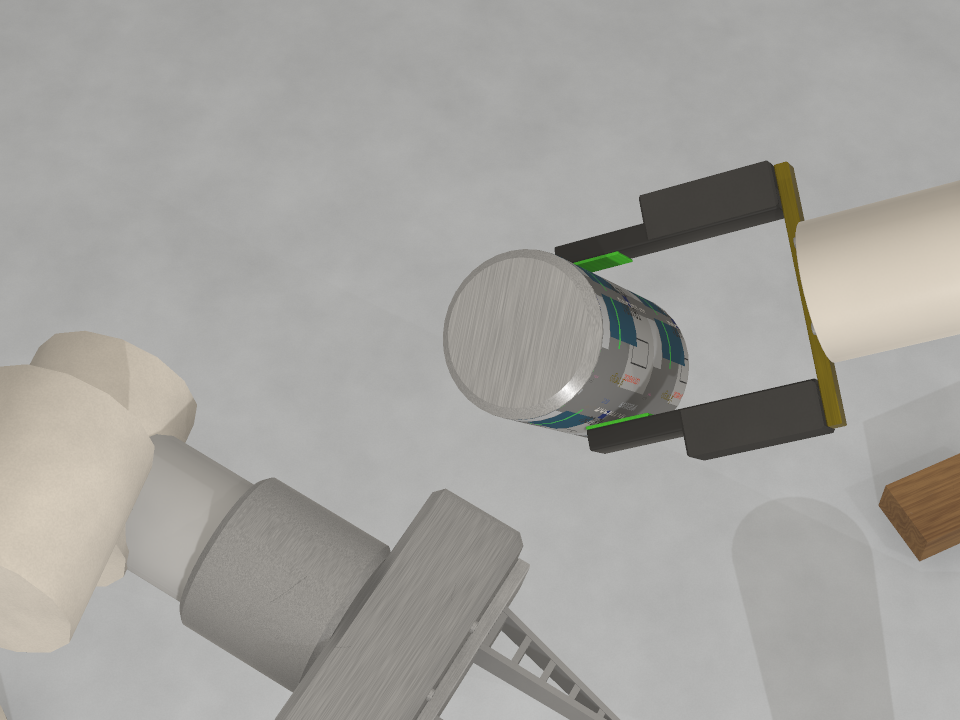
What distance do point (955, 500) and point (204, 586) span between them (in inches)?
19.27

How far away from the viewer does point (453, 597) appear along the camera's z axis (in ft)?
2.23

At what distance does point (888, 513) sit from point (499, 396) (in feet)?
1.34

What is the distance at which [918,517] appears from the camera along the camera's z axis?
3.216 ft

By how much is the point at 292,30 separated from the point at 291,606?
2.188 ft

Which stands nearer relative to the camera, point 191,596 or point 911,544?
point 191,596

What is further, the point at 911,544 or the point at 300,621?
the point at 911,544

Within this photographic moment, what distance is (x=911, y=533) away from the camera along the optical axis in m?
0.98

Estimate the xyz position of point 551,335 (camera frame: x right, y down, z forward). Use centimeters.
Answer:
(2.7, -0.9, 66.3)

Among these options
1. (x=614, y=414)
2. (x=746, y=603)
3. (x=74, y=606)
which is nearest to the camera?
(x=74, y=606)

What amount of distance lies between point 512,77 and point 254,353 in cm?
29.0

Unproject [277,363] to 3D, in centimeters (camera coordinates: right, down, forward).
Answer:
(-12.3, 0.2, 106.5)

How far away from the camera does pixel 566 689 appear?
70.1 centimetres

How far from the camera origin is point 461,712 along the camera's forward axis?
3.045 ft

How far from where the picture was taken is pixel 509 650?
95.0 cm

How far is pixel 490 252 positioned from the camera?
1.12m

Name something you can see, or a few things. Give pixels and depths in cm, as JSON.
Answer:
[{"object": "can", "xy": [560, 345], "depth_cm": 66.1}]

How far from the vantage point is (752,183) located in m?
0.69
